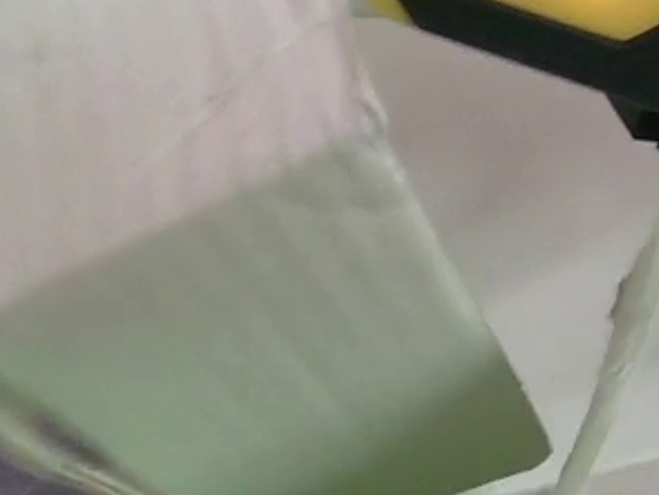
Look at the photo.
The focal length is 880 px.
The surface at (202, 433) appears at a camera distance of 73mm.
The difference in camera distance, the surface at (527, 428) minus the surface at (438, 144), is -158mm.
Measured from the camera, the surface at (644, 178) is 242mm away.
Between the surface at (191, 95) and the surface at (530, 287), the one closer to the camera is the surface at (191, 95).
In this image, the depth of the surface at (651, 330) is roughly 206mm.
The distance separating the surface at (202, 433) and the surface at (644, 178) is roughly 198mm.
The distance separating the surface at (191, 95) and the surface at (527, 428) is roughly 42mm.
